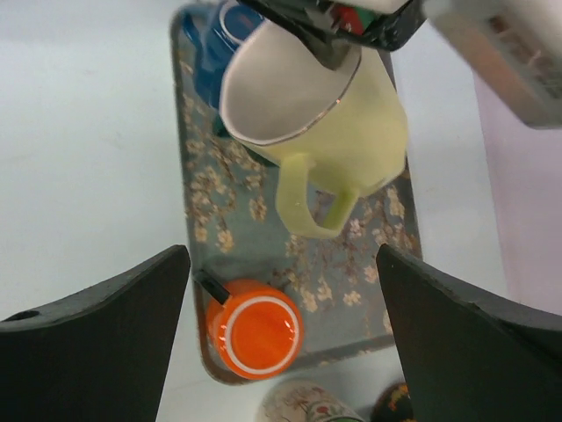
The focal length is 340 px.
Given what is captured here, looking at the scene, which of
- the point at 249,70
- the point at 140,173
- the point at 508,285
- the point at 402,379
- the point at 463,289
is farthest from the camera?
the point at 508,285

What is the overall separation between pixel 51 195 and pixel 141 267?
307 mm

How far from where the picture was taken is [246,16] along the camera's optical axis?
0.319 metres

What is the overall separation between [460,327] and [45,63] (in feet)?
1.481

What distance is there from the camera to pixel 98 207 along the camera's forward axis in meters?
0.363

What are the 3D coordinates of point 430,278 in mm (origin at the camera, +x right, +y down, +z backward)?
(44, 20, -103)

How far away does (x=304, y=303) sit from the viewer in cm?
42.0

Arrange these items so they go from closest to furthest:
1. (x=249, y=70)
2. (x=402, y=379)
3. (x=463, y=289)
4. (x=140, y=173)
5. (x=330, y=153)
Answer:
(x=463, y=289) → (x=330, y=153) → (x=249, y=70) → (x=140, y=173) → (x=402, y=379)

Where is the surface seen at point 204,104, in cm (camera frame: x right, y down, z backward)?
(-9.7, -13.1, -41.1)

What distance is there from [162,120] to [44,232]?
0.171m

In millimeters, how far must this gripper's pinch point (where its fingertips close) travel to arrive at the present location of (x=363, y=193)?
88

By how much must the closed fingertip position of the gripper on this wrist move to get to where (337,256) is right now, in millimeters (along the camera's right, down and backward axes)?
(69, 39, -293)

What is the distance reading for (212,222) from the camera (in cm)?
39.7

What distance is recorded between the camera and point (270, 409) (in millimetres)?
368

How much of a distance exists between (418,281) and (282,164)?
0.291 ft

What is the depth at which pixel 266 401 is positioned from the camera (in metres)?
0.386

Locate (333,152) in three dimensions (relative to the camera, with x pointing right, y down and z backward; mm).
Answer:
(24, -30, -171)

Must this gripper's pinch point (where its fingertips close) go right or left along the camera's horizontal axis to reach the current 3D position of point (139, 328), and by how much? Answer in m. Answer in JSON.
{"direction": "left", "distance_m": 0.041}

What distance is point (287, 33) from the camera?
0.190 meters

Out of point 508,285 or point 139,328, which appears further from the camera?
point 508,285

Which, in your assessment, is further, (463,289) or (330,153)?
(330,153)

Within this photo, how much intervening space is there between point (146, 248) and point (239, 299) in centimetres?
13.0

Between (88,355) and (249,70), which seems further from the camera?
(249,70)

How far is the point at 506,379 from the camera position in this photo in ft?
0.214

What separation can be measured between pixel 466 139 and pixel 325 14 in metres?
0.537

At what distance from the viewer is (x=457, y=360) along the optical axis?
8.3 cm

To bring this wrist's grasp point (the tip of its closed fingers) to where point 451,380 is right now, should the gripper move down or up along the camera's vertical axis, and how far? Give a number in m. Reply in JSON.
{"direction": "down", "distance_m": 0.025}
